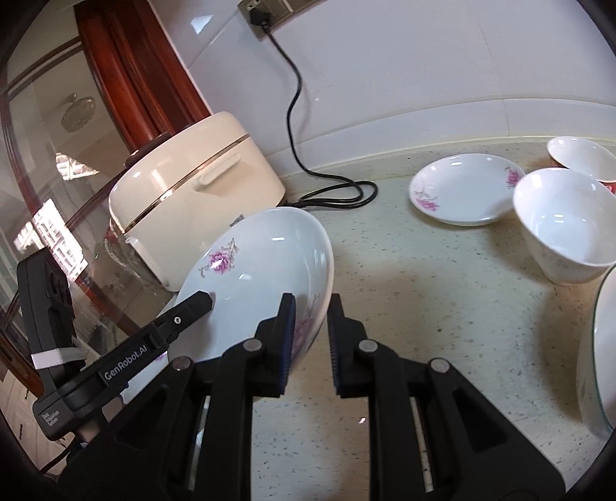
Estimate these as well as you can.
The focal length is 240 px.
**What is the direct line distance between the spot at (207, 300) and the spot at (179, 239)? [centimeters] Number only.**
12.3

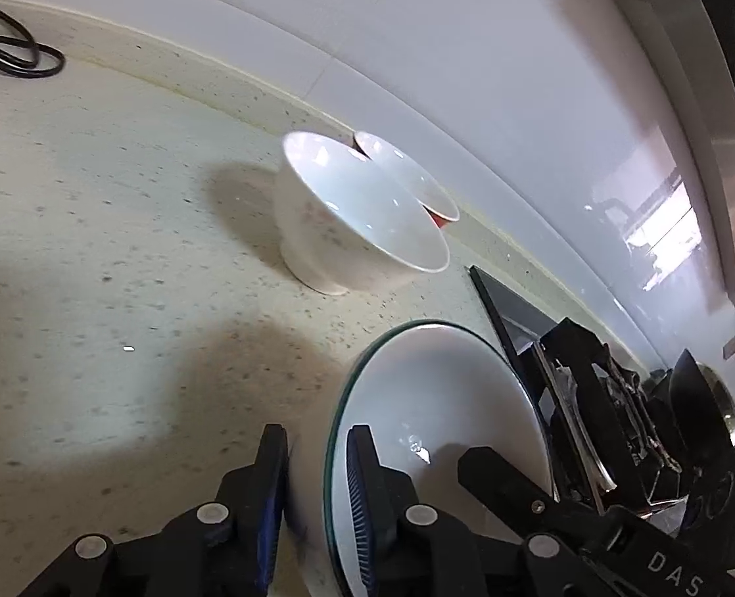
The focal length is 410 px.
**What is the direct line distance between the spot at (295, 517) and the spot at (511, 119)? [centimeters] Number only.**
44.3

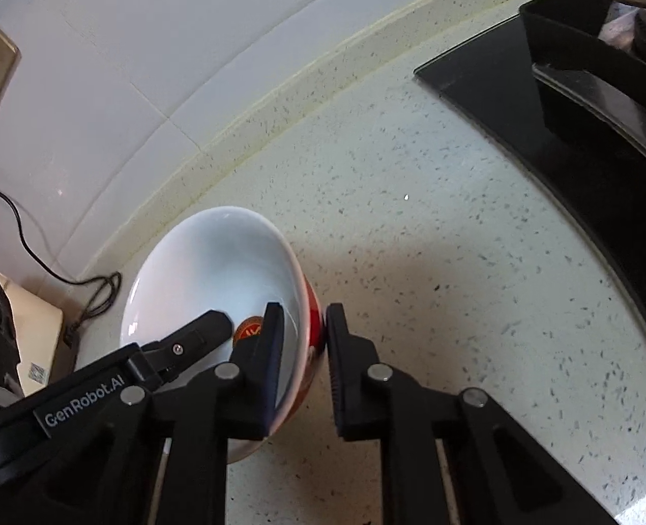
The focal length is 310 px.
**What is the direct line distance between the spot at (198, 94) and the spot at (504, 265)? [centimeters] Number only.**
31.1

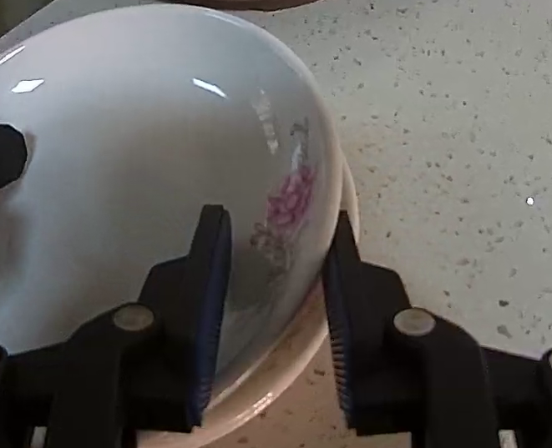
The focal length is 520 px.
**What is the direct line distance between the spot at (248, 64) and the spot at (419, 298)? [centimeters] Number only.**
9.4

